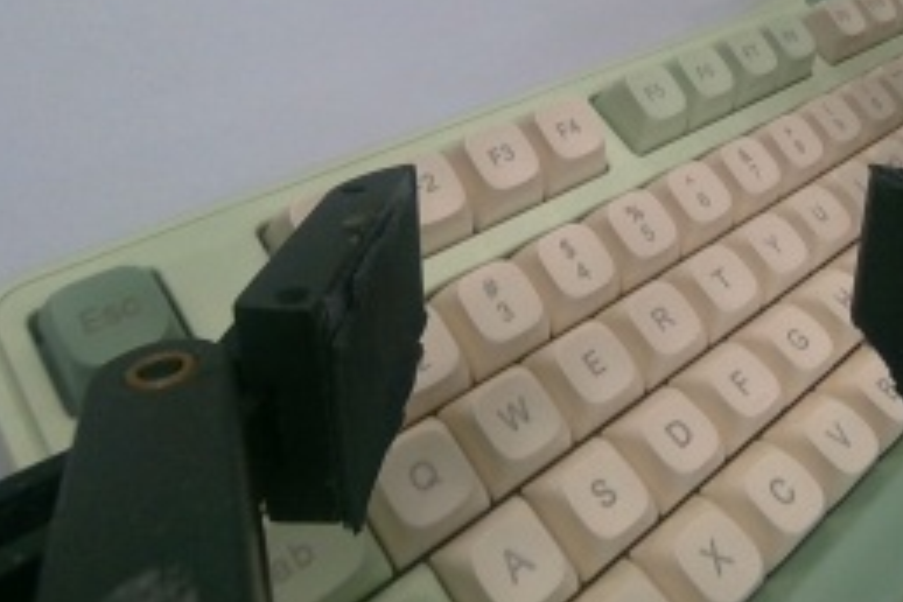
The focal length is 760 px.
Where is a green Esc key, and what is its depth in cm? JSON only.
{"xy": [113, 313], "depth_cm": 11.5}
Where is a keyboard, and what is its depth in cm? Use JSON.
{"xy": [659, 467], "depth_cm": 13.2}
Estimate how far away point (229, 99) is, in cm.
19.7
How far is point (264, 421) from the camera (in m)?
0.07
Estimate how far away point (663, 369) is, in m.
0.15
